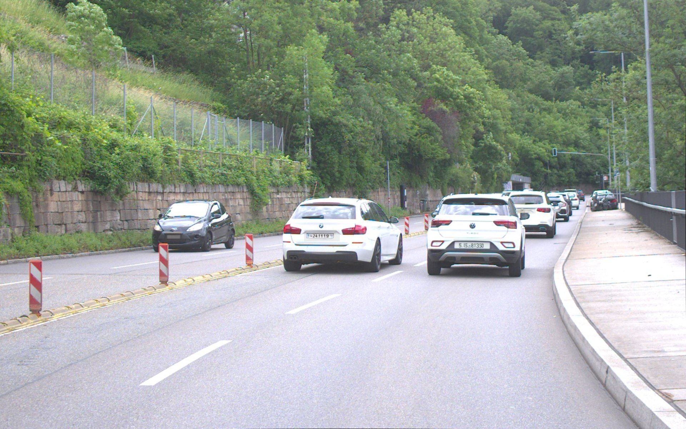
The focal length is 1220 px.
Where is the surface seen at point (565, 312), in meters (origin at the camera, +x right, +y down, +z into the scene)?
(2.94, 1.32, 15.99)

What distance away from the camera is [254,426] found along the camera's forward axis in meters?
8.25

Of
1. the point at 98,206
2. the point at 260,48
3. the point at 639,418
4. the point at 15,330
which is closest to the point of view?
the point at 639,418

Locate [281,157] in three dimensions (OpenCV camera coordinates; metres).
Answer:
(-2.60, -2.31, 54.07)

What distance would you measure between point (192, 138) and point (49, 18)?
1394 cm

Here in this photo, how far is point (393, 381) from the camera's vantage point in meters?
10.2

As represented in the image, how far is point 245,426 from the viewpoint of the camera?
8199 mm

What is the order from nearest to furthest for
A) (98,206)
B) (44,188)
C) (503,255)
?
1. (503,255)
2. (44,188)
3. (98,206)

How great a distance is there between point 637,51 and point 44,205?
25.9m

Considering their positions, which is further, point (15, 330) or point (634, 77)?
point (634, 77)

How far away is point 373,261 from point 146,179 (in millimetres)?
16126

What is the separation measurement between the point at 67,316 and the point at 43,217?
1580cm

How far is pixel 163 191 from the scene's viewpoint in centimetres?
3876

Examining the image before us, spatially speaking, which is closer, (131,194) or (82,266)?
(82,266)

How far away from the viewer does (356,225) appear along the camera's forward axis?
895 inches

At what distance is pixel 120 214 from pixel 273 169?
1794cm

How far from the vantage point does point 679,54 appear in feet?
146

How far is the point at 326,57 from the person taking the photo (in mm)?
64837

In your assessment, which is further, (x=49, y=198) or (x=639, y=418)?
(x=49, y=198)

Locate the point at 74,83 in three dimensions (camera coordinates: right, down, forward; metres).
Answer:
(-8.23, -3.90, 37.81)

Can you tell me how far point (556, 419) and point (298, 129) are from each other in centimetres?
5595

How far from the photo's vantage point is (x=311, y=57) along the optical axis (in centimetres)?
6285

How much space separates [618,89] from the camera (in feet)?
185
